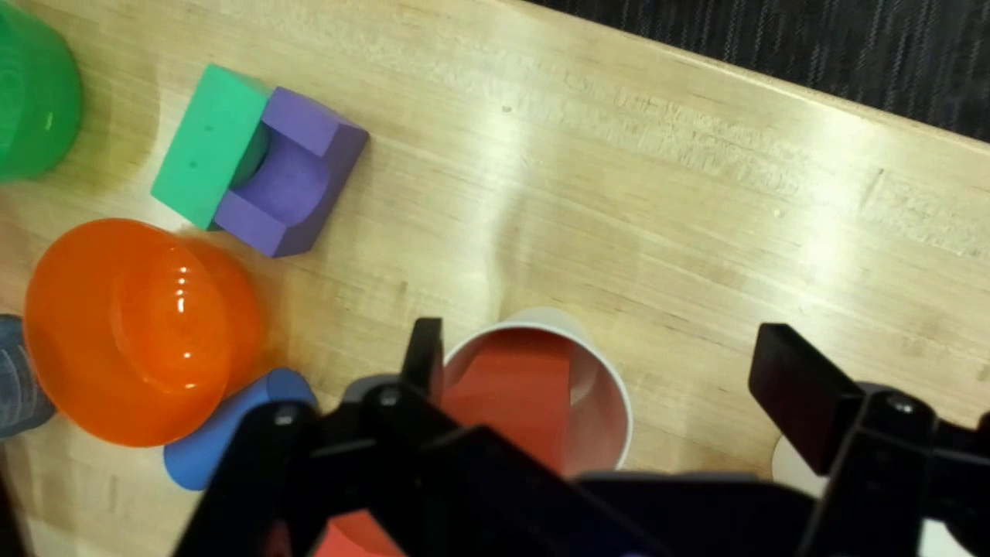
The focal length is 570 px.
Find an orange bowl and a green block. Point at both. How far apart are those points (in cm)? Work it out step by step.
Orange bowl: pixel (139, 333), depth ≈ 33.7 cm
Green block: pixel (213, 147), depth ≈ 28.1 cm
Offset across the image ≈ 12.1 cm
Depth offset = 33.7 - 28.1 = 5.6 cm
Straight-line distance = sqrt(offset across the image^2 + depth offset^2) = sqrt(12.1^2 + 5.6^2) = 13.3 cm
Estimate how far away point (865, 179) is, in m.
0.27
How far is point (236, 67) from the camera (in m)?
0.31
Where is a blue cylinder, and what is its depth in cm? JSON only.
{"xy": [209, 442], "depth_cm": 29.7}
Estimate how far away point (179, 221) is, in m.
0.33
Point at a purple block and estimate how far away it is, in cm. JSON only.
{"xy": [293, 179], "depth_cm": 29.4}
